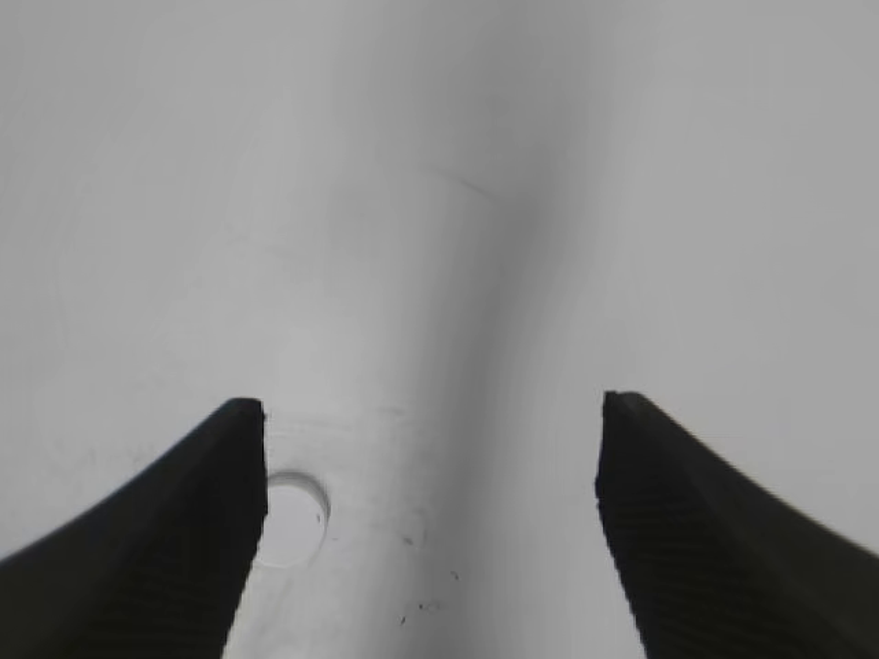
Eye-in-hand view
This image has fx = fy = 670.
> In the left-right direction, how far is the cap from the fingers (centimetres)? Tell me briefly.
Best guess: 6.4 cm left.
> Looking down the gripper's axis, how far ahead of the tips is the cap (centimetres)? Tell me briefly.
14.8 cm.
